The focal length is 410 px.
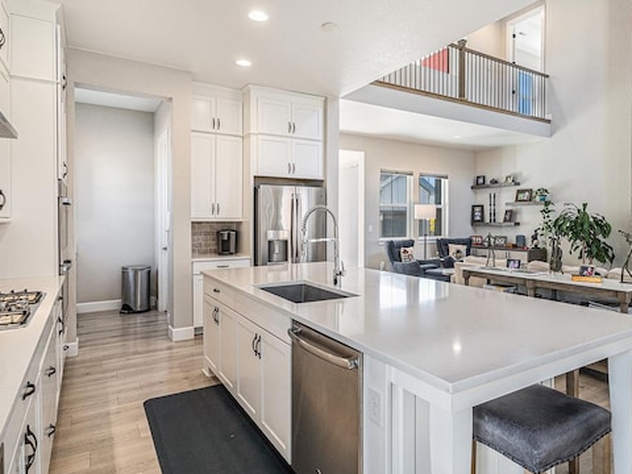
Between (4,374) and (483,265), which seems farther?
(483,265)

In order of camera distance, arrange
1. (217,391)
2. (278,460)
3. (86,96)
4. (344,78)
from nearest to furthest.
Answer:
1. (278,460)
2. (217,391)
3. (344,78)
4. (86,96)

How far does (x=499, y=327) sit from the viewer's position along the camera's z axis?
5.08ft

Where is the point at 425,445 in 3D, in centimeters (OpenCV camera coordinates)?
(39, 73, 140)

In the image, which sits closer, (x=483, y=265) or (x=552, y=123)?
(x=483, y=265)

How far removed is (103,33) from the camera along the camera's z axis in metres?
3.69

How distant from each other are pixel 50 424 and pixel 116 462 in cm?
46

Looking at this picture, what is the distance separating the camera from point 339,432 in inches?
63.4

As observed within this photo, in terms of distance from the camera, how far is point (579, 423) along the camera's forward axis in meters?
1.33

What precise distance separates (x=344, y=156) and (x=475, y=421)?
22.9 feet

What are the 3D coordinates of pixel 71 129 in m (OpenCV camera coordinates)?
(-2.21, -0.98, 3.98)

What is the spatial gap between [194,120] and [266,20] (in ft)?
6.13

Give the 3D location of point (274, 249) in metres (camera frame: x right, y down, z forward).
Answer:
(-0.48, 0.15, 5.00)

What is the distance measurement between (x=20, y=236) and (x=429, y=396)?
3095 millimetres

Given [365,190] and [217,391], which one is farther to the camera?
[365,190]

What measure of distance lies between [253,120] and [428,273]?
13.4ft

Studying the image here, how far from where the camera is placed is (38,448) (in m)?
1.66

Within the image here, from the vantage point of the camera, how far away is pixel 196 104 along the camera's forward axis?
192 inches

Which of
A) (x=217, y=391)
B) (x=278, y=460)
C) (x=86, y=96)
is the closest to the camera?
(x=278, y=460)

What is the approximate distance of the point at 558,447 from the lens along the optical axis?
1.25 meters

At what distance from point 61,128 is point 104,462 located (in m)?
2.44

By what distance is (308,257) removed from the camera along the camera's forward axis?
5.29 m

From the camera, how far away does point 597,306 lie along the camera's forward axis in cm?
350
